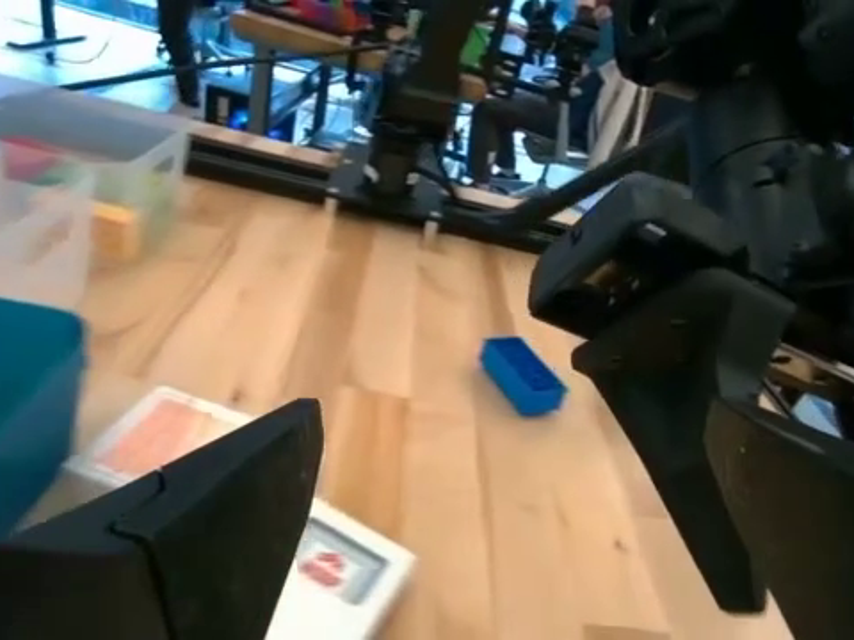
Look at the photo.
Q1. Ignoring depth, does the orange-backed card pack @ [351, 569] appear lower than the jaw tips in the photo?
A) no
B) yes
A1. B

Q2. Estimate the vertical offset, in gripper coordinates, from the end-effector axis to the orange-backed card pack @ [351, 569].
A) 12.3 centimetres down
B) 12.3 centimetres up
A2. A

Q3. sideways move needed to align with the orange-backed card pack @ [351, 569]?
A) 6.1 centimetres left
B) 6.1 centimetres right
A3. A

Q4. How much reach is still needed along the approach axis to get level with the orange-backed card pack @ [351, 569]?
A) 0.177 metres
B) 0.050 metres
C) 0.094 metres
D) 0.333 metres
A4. C

